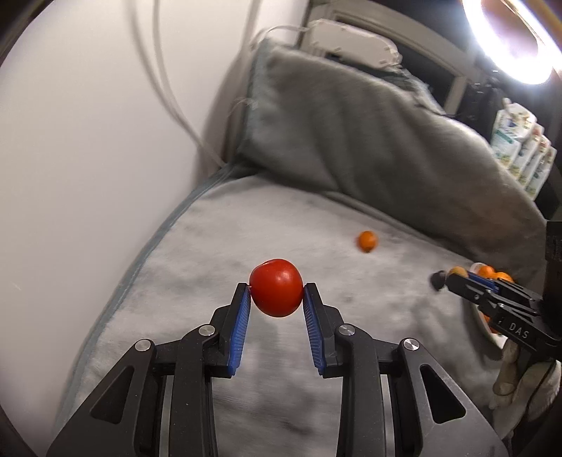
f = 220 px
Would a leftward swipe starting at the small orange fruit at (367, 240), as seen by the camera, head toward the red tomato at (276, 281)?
Yes.
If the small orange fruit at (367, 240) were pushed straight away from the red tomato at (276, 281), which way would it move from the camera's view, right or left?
Right.
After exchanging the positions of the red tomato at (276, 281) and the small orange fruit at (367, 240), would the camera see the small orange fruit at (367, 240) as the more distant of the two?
No.
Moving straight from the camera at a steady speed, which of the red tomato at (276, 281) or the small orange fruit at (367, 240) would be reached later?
The small orange fruit.
